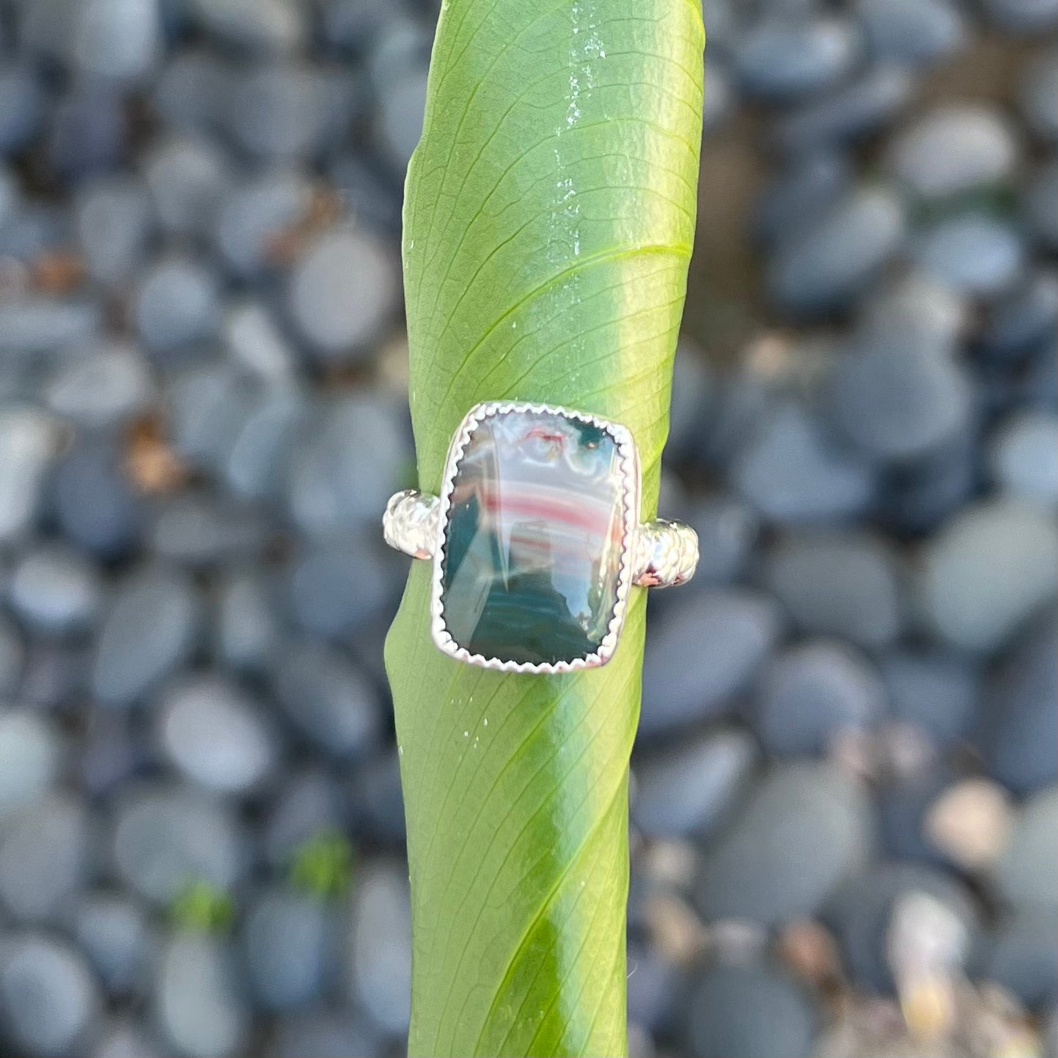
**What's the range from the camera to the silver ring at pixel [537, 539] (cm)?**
Roughly 12.0 cm.

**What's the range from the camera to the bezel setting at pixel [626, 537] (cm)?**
Roughly 12.1 cm.

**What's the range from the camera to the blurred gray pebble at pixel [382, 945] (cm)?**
Roughly 26.6 cm.

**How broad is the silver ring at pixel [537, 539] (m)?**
Roughly 0.021 m.

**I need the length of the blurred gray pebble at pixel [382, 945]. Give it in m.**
Roughly 0.027 m.

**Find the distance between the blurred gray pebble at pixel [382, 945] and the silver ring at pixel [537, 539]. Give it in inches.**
Roughly 6.3 in.

